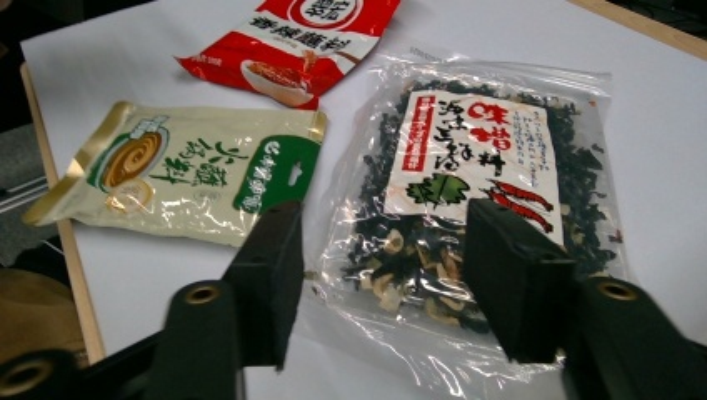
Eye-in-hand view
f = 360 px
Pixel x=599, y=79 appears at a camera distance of 12.1 inches.
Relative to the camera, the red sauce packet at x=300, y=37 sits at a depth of 13.9 inches.
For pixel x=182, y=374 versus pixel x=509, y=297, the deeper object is pixel x=509, y=297.
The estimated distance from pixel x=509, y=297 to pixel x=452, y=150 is 6.7 inches.
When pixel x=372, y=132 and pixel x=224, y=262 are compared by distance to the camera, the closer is pixel x=224, y=262.
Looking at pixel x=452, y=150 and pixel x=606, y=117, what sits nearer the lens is pixel x=452, y=150.
